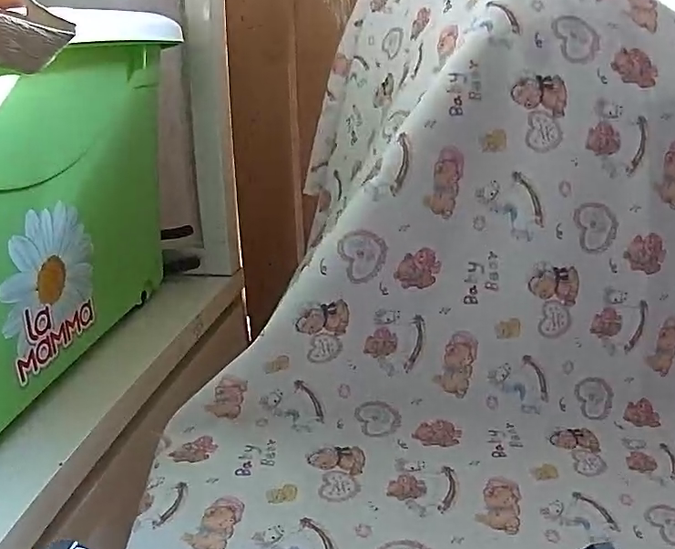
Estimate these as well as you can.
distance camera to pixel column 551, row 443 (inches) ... 14.0
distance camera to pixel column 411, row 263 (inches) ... 14.9
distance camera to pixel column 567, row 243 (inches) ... 14.4
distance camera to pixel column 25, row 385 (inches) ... 13.5
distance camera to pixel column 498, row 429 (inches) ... 14.7
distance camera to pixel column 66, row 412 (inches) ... 14.2
